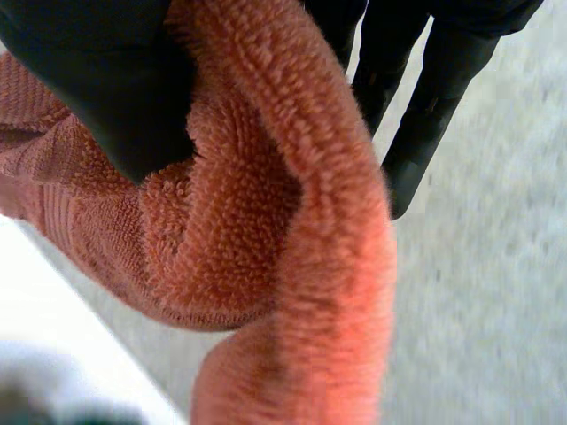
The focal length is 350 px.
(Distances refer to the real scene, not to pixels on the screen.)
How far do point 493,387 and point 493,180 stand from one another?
11.33 inches

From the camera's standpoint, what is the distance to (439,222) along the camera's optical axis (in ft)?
1.59

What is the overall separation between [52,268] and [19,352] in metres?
0.16

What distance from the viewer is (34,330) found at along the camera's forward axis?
0.35 m

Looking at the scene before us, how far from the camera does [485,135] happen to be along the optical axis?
1.619ft

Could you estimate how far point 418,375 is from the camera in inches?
18.70

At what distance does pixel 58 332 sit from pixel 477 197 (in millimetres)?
554

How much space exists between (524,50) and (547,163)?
0.17 metres

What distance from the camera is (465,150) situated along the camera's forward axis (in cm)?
49.2

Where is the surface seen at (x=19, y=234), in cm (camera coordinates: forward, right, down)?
(45.0, -34.0, 3.2)

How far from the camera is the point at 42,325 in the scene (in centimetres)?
36.6

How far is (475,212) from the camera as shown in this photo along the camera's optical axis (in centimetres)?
48.8

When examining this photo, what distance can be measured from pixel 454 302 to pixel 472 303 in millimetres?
25

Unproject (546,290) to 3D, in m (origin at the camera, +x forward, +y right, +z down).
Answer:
(0.485, 0.373, 0.114)

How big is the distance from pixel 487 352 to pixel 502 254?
13.8 cm

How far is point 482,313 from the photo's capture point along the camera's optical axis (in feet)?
1.58

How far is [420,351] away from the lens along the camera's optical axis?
0.48 metres

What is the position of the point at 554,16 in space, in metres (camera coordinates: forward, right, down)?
(0.505, 0.398, -0.282)
